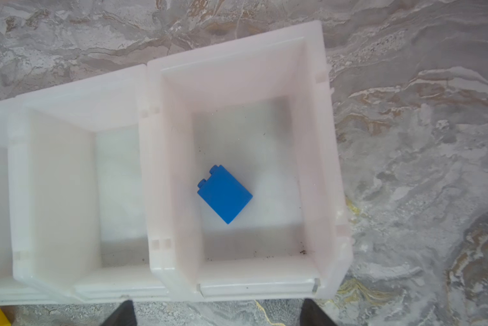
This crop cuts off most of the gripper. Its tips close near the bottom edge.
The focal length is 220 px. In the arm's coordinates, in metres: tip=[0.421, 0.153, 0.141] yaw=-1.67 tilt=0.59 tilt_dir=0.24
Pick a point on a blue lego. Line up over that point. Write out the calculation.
Blue lego: at (224, 194)
Where the gripper would land: (240, 253)
Gap right in the picture ≈ -0.010 m
Gap up in the picture ≈ 0.053 m
Picture right, in the arm's axes = (cos(yaw), sin(yaw)) = (cos(-1.67), sin(-1.67)) = (-0.099, -0.995)
Picture up, in the arm's axes = (-sin(yaw), cos(yaw)) = (0.995, -0.099)
Move = gap right × picture right + gap up × picture up = -0.010 × (-0.099, -0.995) + 0.053 × (0.995, -0.099) = (0.054, 0.005) m
Target = tip + move = (0.421, 0.153) + (0.054, 0.005) = (0.475, 0.158) m
Length of the move = √(0.054² + 0.005²) = 0.054 m
Lined up before moving (within 0.02 m)? 0.054 ≥ 0.02, so no
